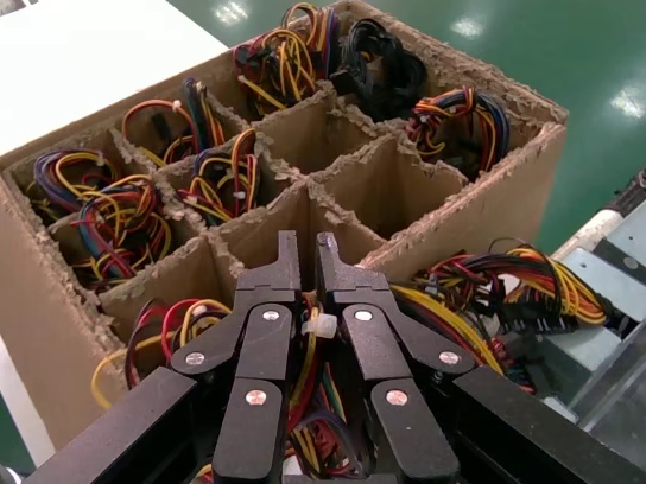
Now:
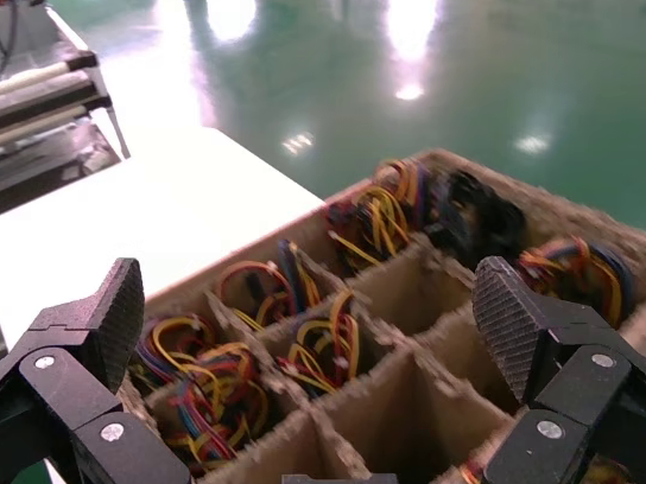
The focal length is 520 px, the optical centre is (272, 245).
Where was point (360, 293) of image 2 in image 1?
[264, 135]
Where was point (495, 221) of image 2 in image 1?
[399, 73]
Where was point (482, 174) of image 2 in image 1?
[392, 26]
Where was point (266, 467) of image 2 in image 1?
[163, 281]
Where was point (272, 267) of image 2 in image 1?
[176, 104]
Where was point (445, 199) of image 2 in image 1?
[351, 46]
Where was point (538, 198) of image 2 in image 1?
[439, 51]
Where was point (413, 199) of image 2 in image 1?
[322, 46]
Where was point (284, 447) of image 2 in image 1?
[180, 265]
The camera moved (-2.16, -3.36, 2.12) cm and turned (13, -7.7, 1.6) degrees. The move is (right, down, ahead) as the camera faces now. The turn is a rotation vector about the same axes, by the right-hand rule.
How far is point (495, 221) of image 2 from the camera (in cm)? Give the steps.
Match in image 1: (399, 73)
Lens distortion: small
Without the rotation = (399, 73) rotated by (-13, 7.7, -1.6) degrees = (465, 188)
Disparity in y = 188 − 221 = -33 px
Pixels from centre = 188 − 245 = -57 px
Depth = (focal length × move down − pixels from centre × move ahead) ÷ disparity = (520 × (-3.36) − (-57) × 2.12) ÷ (-33) = (-1747.2 − (-120.84)) ÷ (-33) = -1626.36 ÷ (-33) = 49.3 cm
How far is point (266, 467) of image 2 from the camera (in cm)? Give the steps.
Match in image 1: (163, 281)
Lens distortion: small
Without the rotation = (163, 281) rotated by (-13, 7.7, -1.6) degrees = (234, 404)
Disparity in y = 404 − 467 = -63 px
Pixels from centre = 404 − 245 = 159 px
Depth = (focal length × move down − pixels from centre × move ahead) ÷ disparity = (520 × (-3.36) − 159 × 2.12) ÷ (-63) = (-1747.2 − 337.08) ÷ (-63) = -2084.28 ÷ (-63) = 33.1 cm
